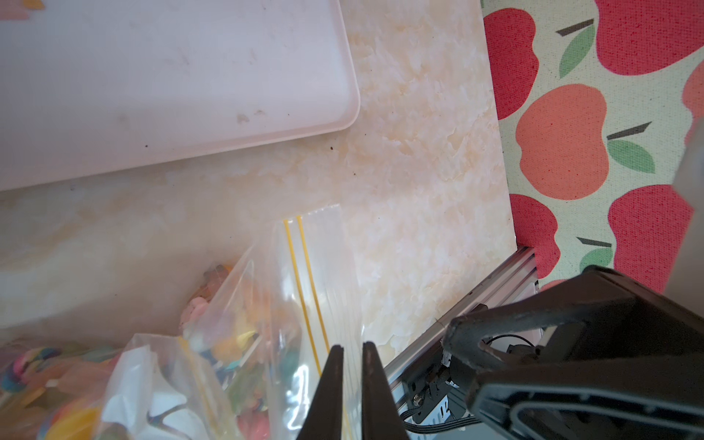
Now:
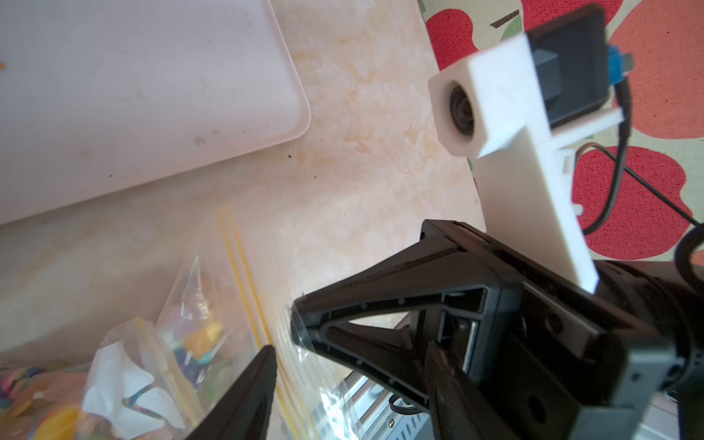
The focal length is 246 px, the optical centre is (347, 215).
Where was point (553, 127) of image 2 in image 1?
moved
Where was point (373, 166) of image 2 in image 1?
[414, 169]
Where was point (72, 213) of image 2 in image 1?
[102, 183]
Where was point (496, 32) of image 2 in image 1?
[561, 41]
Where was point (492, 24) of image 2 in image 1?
[558, 31]
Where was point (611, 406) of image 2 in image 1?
out of view
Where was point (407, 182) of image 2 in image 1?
[444, 190]
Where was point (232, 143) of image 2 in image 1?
[275, 126]
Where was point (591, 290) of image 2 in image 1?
out of view
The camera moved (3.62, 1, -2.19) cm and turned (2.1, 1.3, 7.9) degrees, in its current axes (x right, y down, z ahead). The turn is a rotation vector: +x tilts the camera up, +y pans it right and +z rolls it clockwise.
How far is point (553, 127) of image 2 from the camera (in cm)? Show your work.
Same point in image 1: it moved, so can't triangulate
Depth ≈ 7.8 cm
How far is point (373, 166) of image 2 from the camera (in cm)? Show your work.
Same point in image 1: (414, 169)
Lens distortion: small
Corrected for the turn = (414, 169) rotated by (-2.1, -1.3, -7.9) degrees = (401, 170)
Disparity in x = 401 - 373 = 28 px
Pixels from centre = 401 - 347 = 54 px
Depth = (focal length · move right - pixels from centre · move ahead) / disparity = (246 · 3.62 - 54 · (-2.19)) / 28 = (890.52 - (-118.26)) / 28 = 1008.78 / 28 = 36.0 cm
